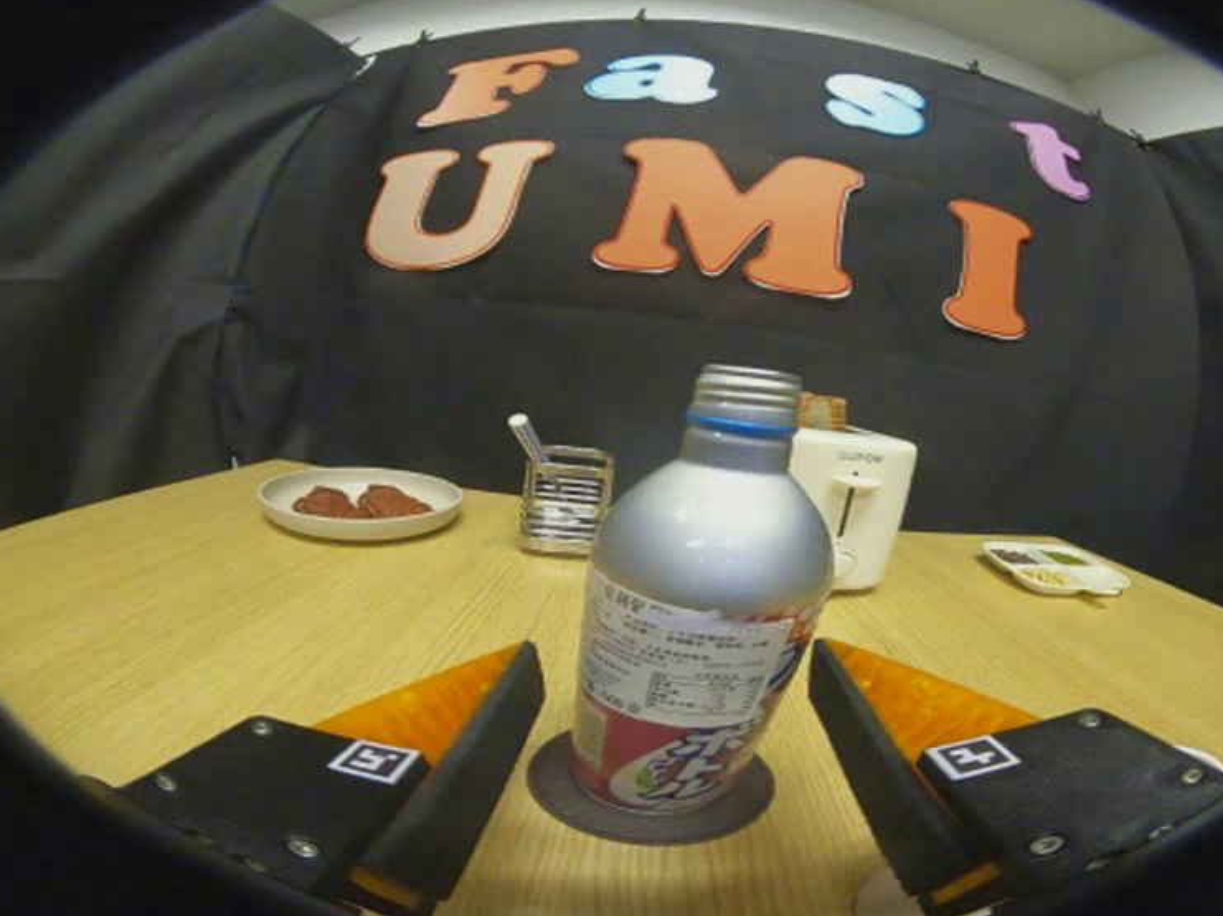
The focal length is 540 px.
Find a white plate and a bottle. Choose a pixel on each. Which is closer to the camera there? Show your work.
White plate: pixel (362, 500), depth ≈ 47.9 cm
Bottle: pixel (702, 601), depth ≈ 12.9 cm
Comparison: 12.9 < 47.9
Closer: bottle
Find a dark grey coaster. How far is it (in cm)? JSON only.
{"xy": [580, 807], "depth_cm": 16.4}
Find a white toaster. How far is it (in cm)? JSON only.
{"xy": [855, 500], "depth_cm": 41.6}
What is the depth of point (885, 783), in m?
0.084
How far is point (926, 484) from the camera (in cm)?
73.0
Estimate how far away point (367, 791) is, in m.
0.063
